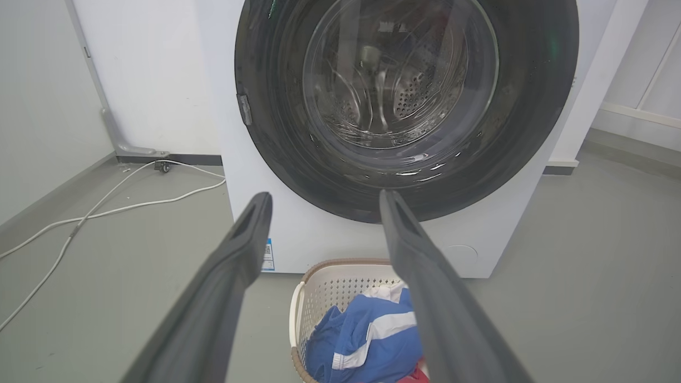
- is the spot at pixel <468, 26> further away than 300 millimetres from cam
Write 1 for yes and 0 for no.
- 1
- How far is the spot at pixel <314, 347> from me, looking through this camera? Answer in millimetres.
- 511 millimetres
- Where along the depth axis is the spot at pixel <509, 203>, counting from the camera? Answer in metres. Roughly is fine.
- 0.55 metres
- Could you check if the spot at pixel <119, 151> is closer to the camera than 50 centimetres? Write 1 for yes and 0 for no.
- 0
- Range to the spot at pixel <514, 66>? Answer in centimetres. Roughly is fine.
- 38 centimetres
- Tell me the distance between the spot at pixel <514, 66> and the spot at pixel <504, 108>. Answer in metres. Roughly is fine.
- 0.06 metres
